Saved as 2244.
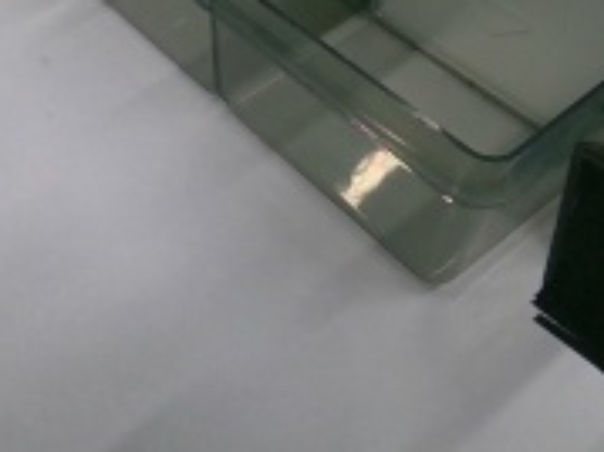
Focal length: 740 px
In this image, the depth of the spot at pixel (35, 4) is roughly 18.8 centimetres.
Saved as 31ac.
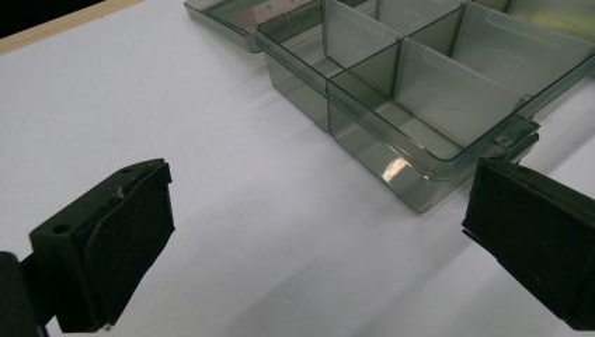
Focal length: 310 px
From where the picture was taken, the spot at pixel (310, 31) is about 19.9 centimetres away.
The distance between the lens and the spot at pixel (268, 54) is 17.2 centimetres.
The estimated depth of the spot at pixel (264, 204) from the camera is 15.3 centimetres.
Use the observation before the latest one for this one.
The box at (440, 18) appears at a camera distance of 17.2 centimetres.
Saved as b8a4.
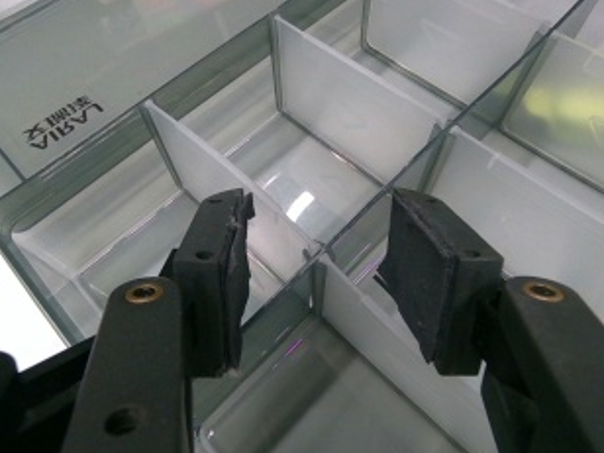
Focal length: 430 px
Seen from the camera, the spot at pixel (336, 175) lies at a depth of 15.1 centimetres.
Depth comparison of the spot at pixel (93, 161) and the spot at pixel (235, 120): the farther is the spot at pixel (235, 120).
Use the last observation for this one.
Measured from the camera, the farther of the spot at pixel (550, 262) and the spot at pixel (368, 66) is the spot at pixel (368, 66).
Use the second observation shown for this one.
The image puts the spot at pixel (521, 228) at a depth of 7.1 centimetres.
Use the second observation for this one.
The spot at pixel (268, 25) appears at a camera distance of 17.4 centimetres.
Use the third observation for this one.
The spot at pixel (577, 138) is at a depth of 14.0 centimetres.
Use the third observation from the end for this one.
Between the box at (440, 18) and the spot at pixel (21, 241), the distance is 10.6 centimetres.
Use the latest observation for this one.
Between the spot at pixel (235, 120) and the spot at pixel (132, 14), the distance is 8.7 centimetres.
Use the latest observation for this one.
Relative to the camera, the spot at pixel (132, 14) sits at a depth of 19.7 centimetres.
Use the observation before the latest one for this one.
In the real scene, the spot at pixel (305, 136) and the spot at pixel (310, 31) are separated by 7.5 centimetres, point to point.
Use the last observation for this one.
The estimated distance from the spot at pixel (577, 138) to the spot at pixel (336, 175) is 7.9 centimetres.
